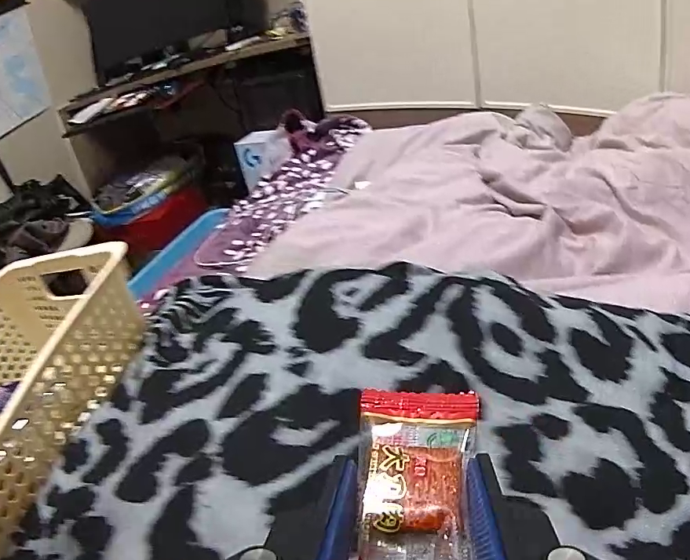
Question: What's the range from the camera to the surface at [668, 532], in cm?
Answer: 13.1

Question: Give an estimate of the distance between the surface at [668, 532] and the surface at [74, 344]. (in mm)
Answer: 317

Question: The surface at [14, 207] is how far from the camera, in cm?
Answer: 130.9

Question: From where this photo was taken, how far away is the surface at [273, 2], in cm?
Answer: 165.6

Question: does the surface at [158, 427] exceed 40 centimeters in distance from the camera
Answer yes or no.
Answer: No.

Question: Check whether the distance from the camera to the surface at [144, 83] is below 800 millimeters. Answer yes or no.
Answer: No.

